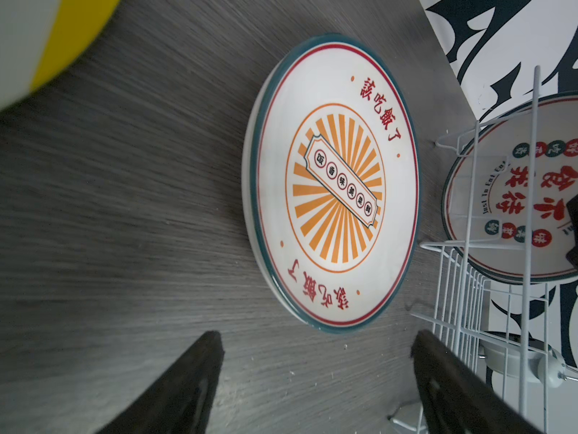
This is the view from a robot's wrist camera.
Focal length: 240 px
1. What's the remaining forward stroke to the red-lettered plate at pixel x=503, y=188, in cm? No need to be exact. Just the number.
22
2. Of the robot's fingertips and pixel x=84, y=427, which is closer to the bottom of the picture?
Pixel x=84, y=427
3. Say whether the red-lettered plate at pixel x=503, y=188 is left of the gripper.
No
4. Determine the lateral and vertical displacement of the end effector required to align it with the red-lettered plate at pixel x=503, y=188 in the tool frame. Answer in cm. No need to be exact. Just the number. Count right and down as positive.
[24, 3]
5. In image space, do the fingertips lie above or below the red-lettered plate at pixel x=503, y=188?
Below
